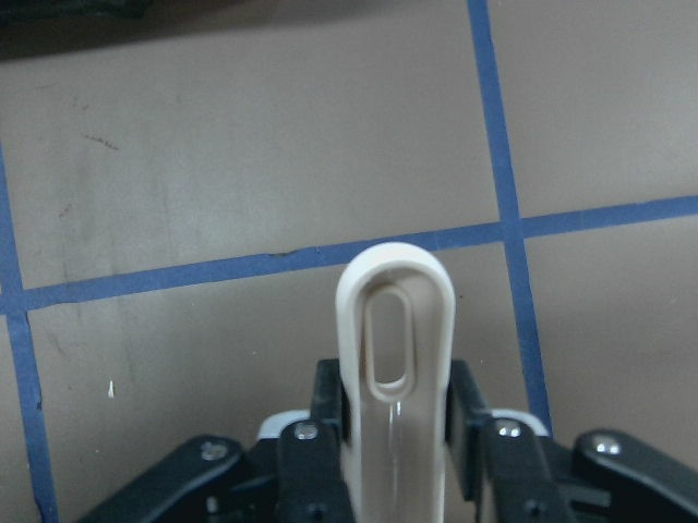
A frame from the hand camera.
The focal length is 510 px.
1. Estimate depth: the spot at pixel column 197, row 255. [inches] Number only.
9.5
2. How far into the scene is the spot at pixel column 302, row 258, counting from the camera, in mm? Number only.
243
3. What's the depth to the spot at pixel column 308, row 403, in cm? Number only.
24.1
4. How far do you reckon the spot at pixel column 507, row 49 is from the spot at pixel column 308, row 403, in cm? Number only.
19.6
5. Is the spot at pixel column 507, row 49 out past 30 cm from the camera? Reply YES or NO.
NO
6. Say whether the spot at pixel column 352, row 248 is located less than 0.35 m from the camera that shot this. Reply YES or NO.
YES
